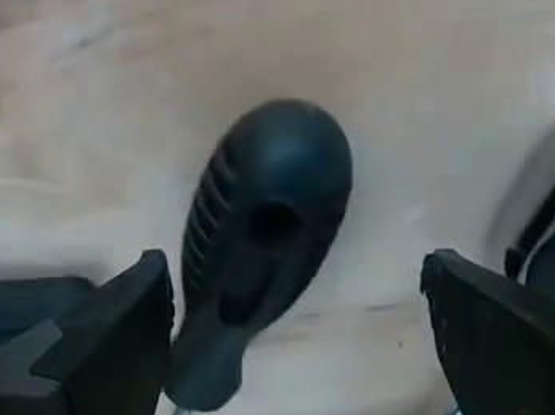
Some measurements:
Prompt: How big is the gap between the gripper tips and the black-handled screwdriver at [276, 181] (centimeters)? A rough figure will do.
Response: 2 centimetres

